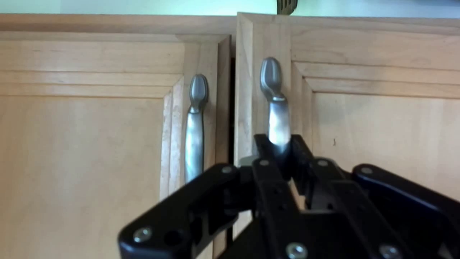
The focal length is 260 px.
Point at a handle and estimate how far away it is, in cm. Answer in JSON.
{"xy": [198, 85], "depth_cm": 20.7}
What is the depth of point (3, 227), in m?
0.213
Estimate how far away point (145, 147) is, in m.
0.220
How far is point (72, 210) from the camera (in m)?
0.214
